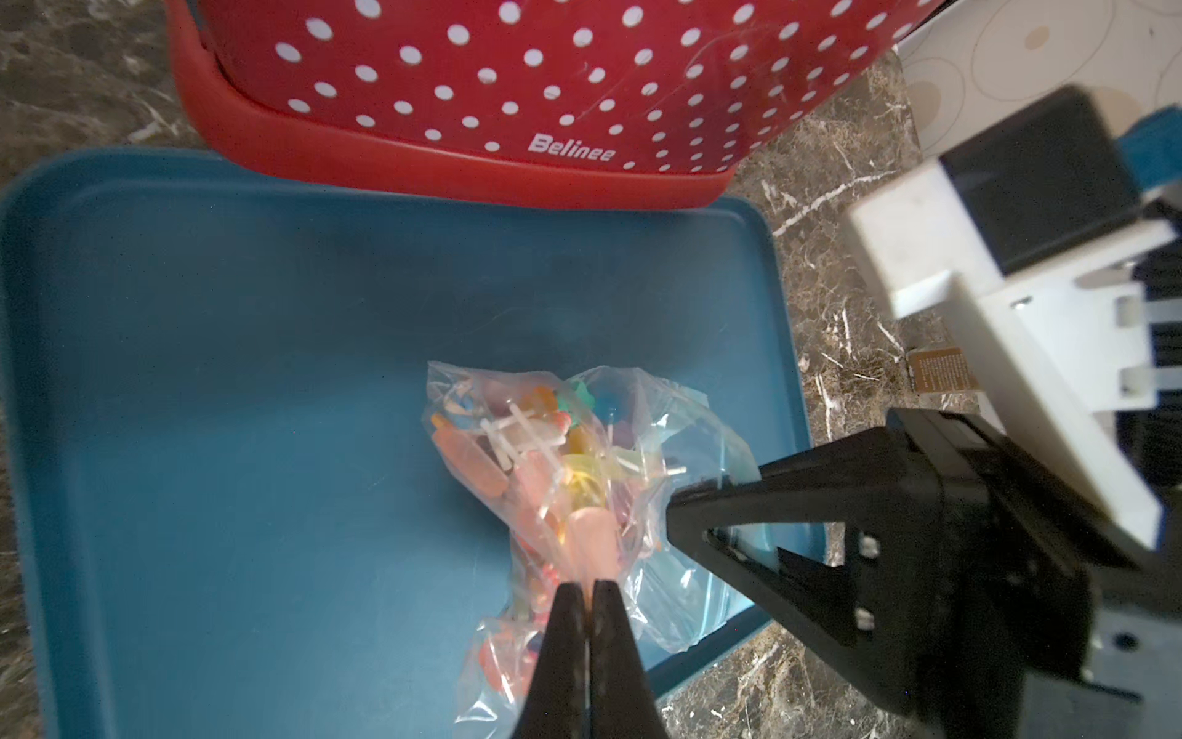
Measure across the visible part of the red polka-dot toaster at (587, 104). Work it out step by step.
Actual span ≈ 25.8 cm
Edge pixels: (182, 104), (819, 104)
Span in the image = 819 - 182 = 637 px
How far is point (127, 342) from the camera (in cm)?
14.5
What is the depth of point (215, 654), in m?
0.15
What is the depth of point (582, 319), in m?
0.23
